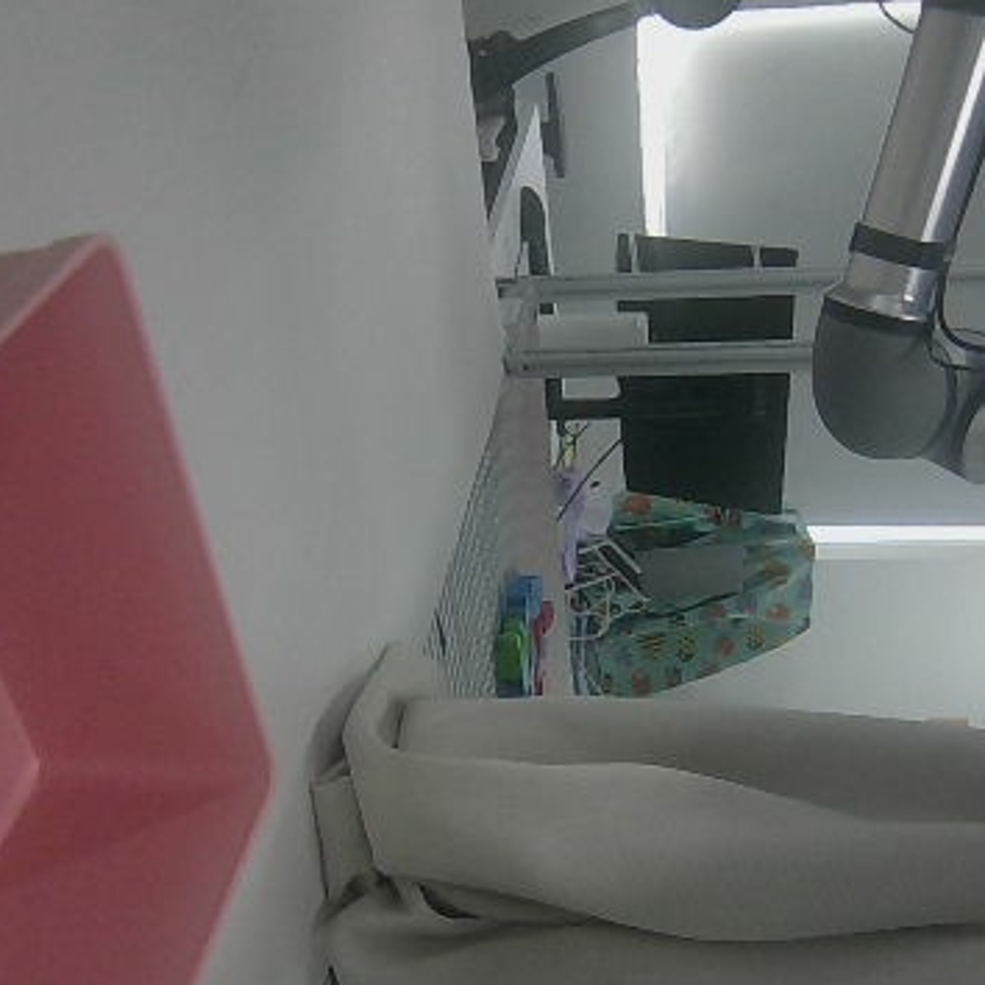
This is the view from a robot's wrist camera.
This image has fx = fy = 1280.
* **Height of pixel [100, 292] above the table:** 0.09 m
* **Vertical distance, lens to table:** 0.29 m
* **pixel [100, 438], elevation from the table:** 0.08 m
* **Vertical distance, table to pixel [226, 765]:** 0.08 m
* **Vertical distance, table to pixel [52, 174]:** 0.00 m
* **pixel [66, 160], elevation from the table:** 0.00 m
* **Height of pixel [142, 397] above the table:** 0.10 m
